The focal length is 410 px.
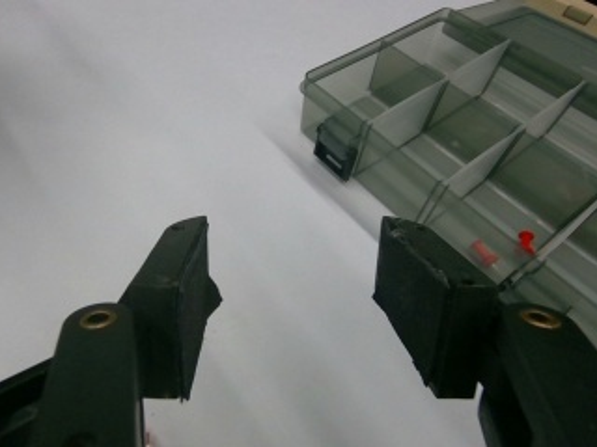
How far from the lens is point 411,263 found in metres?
0.084

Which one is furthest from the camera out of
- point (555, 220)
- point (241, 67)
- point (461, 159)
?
point (241, 67)

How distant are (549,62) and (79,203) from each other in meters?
0.280

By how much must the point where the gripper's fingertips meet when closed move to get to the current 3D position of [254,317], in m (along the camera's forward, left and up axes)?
(0.074, 0.019, -0.037)

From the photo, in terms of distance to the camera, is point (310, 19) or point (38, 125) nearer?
point (38, 125)

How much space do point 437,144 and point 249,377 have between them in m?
0.179

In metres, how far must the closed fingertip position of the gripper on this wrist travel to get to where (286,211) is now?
0.111

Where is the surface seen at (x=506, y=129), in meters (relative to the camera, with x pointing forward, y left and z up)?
(0.221, -0.107, 0.049)

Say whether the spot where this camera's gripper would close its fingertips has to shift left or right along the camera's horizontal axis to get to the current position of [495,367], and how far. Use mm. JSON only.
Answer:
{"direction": "right", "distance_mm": 35}

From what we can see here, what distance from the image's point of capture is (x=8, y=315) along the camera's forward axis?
17.4 cm

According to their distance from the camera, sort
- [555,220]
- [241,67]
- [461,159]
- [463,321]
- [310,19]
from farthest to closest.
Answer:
[310,19] > [241,67] > [461,159] > [555,220] > [463,321]

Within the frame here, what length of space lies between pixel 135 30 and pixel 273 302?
0.817ft

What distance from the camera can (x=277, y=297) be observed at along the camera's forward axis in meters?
0.194

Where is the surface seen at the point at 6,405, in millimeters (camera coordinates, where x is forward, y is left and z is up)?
(58, 45, -28)

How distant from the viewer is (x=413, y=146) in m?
0.258

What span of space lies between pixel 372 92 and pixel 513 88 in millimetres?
90

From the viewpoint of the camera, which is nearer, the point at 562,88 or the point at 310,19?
the point at 562,88

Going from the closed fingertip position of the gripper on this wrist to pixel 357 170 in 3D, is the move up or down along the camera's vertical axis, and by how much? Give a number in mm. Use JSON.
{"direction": "up", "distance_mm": 36}

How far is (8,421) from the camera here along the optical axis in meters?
0.058

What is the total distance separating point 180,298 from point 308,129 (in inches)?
7.59

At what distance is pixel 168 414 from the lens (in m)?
0.160

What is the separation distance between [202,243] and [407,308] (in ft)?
0.150

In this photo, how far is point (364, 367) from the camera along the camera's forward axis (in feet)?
0.590

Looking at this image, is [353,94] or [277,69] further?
[277,69]

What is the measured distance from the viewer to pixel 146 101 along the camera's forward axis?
0.261 meters

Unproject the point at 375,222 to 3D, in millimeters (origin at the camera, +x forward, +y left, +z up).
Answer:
(225, -41, 0)

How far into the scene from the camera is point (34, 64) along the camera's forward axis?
0.273 meters
